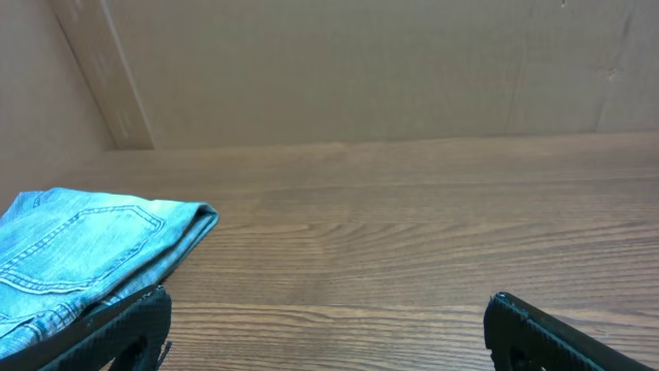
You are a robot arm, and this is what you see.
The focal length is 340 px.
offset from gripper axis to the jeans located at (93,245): Left: 25.6 centimeters; down: 14.2 centimeters.
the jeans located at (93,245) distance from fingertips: 36.7 centimeters.
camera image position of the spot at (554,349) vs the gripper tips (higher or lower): Lower.
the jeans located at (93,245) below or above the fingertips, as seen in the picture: Above.
